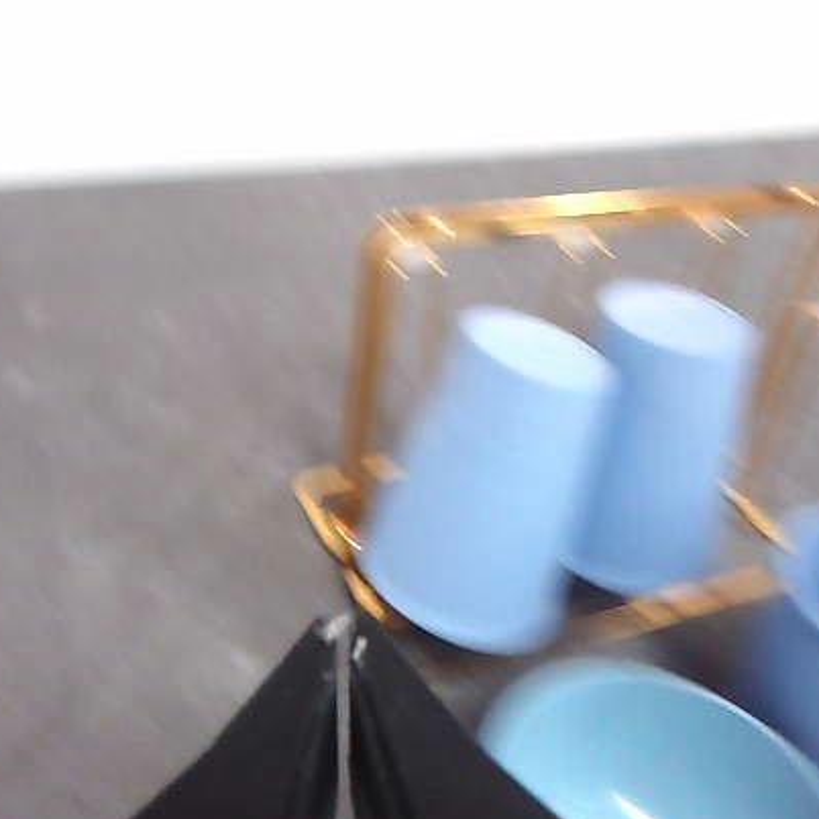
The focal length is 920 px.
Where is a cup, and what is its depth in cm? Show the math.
Position in the image: (465, 536)
Opposite edges: (447, 639), (520, 313)
Apparent size = √((520 − 447)² + (639 − 313)²) = 334 px
Physical size ≈ 12.9 cm
Distance from the camera = focal length × physical size / apparent size = 920 × 12.9 / 334 = 35.5 cm
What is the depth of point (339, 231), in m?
0.719
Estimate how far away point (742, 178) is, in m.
0.887
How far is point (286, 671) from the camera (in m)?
0.105
